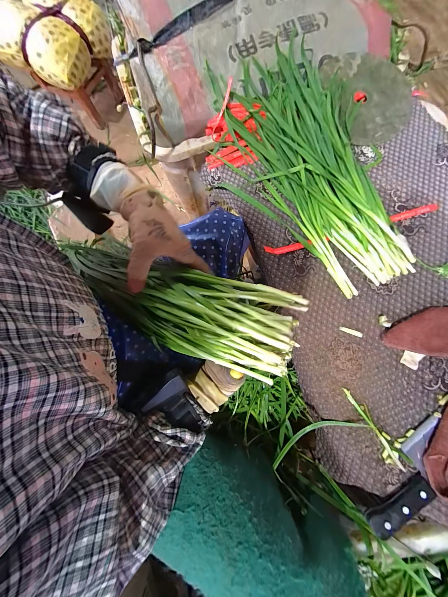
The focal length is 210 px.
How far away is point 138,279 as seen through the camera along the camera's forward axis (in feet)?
0.88

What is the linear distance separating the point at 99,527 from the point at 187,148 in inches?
24.51

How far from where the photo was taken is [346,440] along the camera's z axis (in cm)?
32.2

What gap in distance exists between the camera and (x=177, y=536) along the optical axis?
0.27 metres

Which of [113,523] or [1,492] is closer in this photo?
[1,492]

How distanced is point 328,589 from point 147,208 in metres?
0.49

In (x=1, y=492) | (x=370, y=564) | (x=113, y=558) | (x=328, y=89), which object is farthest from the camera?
(x=328, y=89)

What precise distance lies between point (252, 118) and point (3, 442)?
23.44 inches

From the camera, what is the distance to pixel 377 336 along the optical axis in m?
0.34

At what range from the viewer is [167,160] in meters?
0.50

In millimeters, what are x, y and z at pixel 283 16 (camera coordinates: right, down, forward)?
(123, -585, 444)

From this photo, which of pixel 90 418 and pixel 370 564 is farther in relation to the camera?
pixel 370 564

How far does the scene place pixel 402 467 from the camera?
300 millimetres

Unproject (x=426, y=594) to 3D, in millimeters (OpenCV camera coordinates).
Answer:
(281, 411, 298)

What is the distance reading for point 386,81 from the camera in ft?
1.45

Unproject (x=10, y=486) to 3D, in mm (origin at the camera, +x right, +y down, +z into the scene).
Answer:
(-135, 120, 136)

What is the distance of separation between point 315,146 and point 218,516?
0.60 m

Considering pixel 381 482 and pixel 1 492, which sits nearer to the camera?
pixel 1 492

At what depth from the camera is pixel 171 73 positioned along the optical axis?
45.3 cm

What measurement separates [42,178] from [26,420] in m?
0.26

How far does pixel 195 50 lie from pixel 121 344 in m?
0.61

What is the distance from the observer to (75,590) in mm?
166

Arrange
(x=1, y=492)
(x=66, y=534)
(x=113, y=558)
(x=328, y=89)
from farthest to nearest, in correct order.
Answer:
(x=328, y=89), (x=113, y=558), (x=66, y=534), (x=1, y=492)
